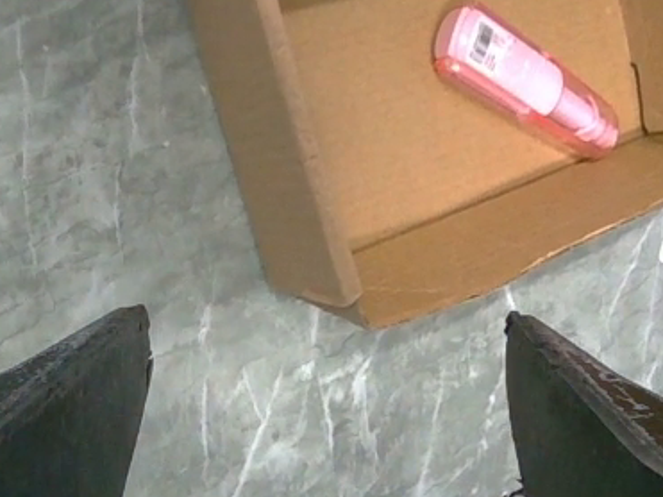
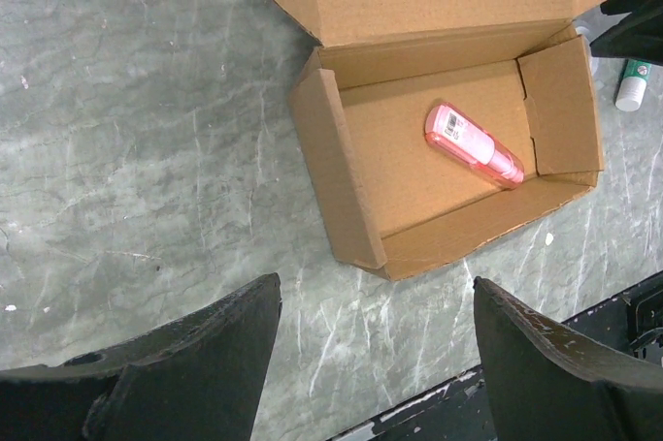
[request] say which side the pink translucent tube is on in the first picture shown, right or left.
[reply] Right
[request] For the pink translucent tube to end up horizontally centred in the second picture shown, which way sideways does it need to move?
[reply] Left
